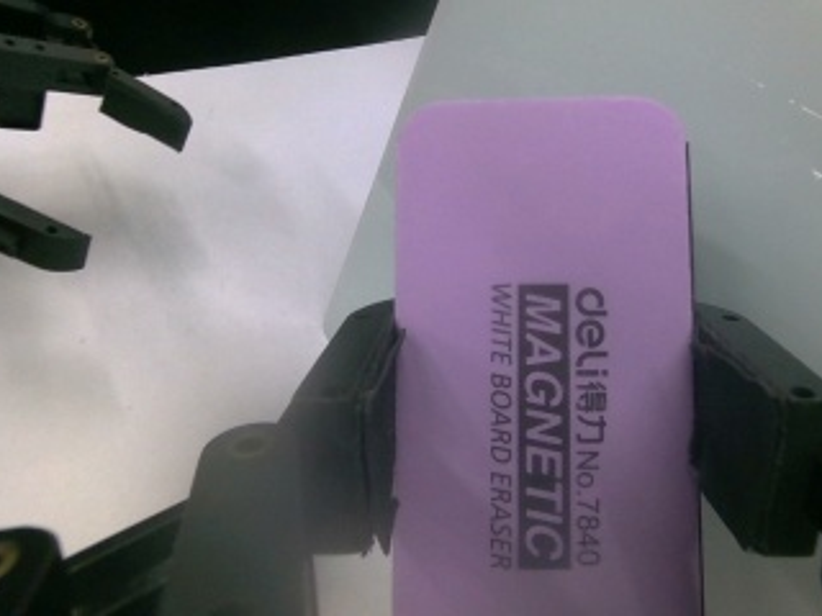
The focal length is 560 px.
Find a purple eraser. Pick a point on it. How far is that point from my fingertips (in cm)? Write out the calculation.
Where the fingertips would meet: at (533, 350), depth ≈ 11.2 cm
Purple eraser: at (548, 494), depth ≈ 7.9 cm
Forward = object depth − fingertip depth = 7.9 − 11.2 = -3.3 cm
Right of the fingertips ≈ -0.1 cm
Down from the fingertips ≈ 1.8 cm
Distance = √(forward² + right² + down²) = √((-3.3)² + (-0.1)² + 1.8²) = 3.8 cm
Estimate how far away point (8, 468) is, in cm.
21.3
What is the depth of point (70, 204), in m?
0.314
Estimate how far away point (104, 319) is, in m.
0.263
